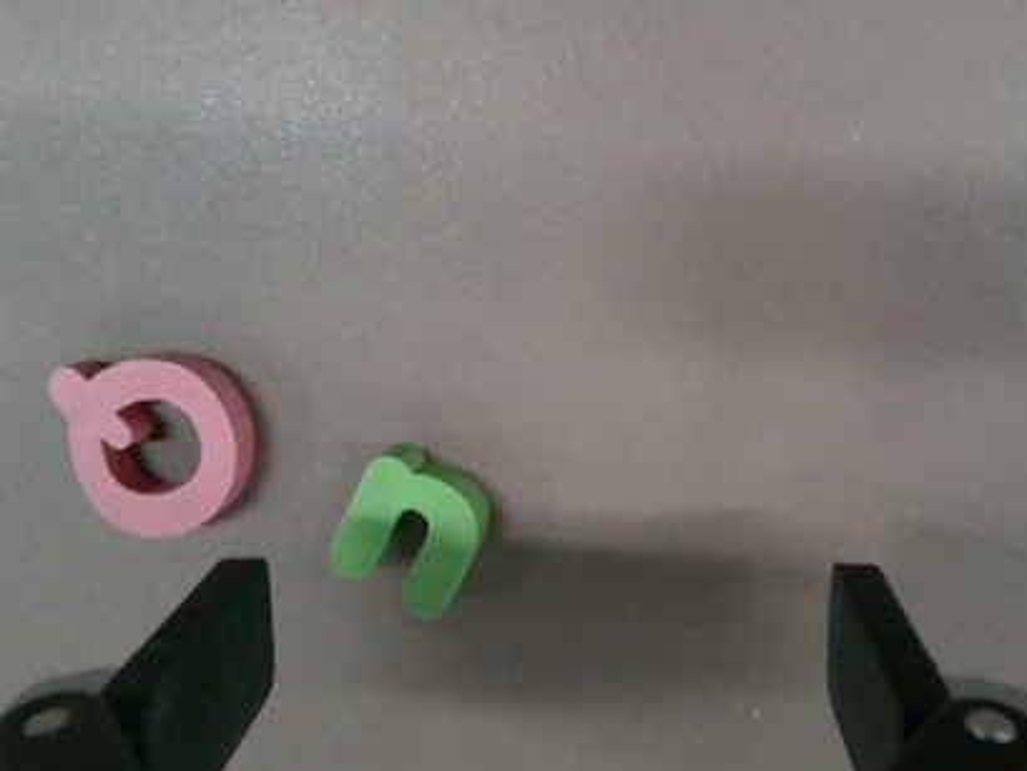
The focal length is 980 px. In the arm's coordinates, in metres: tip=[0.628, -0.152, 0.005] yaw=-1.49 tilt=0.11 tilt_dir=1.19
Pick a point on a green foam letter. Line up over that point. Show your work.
Green foam letter: at (405, 480)
Going straight down, the gripper lands at: (559, 593)
Gap right in the picture ≈ -0.025 m
Gap up in the picture ≈ 0.022 m
Picture right, in the arm's axes = (cos(yaw), sin(yaw)) = (cos(-1.49), sin(-1.49)) = (0.081, -0.997)
Picture up, in the arm's axes = (-sin(yaw), cos(yaw)) = (0.997, 0.081)
Move = gap right · picture right + gap up · picture up = -0.025 · (0.081, -0.997) + 0.022 · (0.997, 0.081) = (0.020, 0.027) m
New position = tip + move = (0.628, -0.152) + (0.020, 0.027) = (0.648, -0.125) m
Distance to move = √(0.020² + 0.027²) = 0.034 m
Lined up before the move (within 0.02 m)? 0.034 ≥ 0.02, so no
